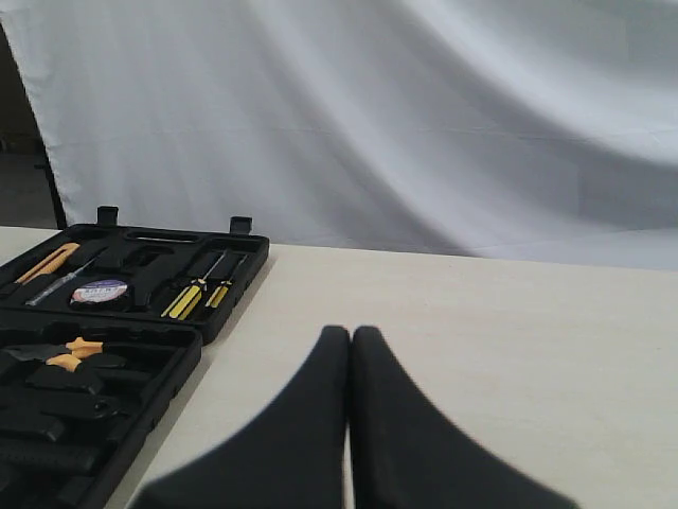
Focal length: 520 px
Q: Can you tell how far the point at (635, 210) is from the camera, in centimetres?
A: The point at (635, 210) sits 108.0 cm from the camera.
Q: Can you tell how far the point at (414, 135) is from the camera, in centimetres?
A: The point at (414, 135) sits 115.7 cm from the camera.
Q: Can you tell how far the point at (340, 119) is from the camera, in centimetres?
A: The point at (340, 119) sits 115.0 cm from the camera.
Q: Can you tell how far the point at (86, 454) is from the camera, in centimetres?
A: The point at (86, 454) sits 31.8 cm from the camera.
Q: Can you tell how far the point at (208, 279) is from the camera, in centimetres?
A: The point at (208, 279) sits 57.7 cm from the camera.
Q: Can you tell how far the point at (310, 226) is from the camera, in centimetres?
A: The point at (310, 226) sits 128.5 cm from the camera.
